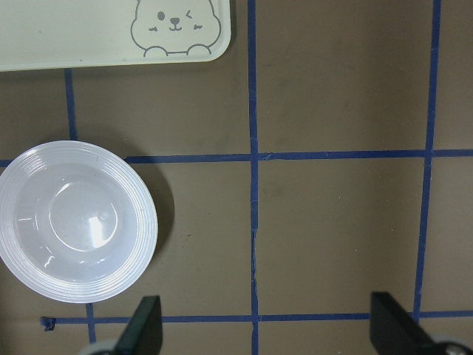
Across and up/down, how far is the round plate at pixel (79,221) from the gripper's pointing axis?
It's 23.6cm left and 4.0cm down.
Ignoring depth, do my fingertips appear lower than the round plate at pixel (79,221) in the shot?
Yes.
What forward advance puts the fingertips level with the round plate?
The round plate is 32.0cm ahead.
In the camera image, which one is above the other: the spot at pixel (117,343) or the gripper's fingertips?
The gripper's fingertips appear above the spot at pixel (117,343) in the camera image.
